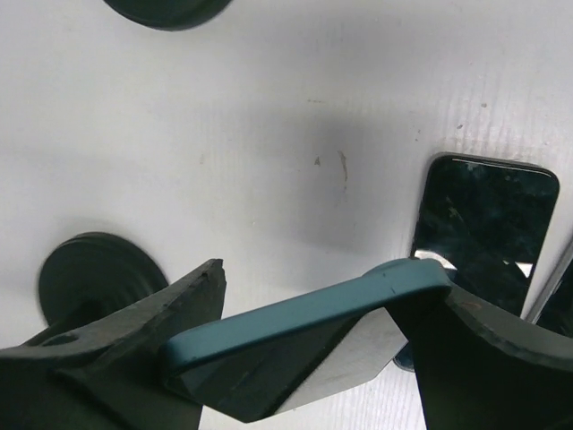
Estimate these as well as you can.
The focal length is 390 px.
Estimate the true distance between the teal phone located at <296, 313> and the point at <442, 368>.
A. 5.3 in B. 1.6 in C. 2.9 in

B. 1.6 in

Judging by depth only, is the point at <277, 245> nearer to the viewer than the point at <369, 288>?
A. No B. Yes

A. No

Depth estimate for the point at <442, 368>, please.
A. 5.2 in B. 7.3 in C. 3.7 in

C. 3.7 in

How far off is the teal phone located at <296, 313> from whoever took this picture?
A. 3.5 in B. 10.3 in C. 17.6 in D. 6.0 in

A. 3.5 in

